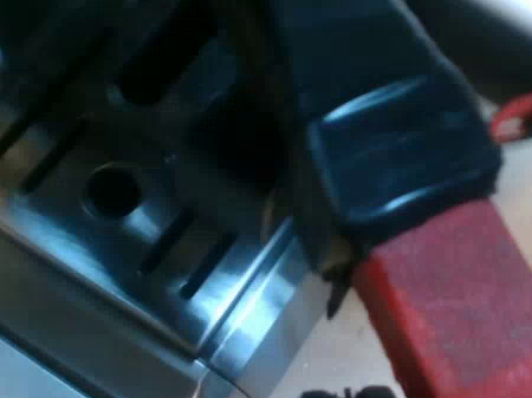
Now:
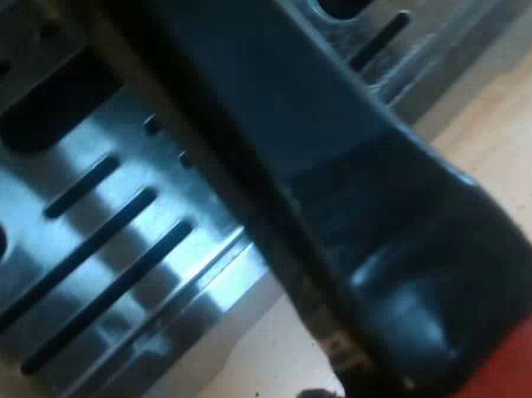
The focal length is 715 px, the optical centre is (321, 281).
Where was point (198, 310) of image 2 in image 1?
hidden
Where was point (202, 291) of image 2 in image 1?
hidden
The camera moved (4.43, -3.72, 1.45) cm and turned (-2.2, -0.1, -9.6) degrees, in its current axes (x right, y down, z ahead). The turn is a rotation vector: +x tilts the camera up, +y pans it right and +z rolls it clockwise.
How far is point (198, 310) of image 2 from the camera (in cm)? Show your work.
In image 1: hidden, so can't triangulate
Depth by eye ≈ 23.0 cm
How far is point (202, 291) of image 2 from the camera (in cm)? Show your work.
In image 1: hidden, so can't triangulate
Depth by eye ≈ 23.0 cm
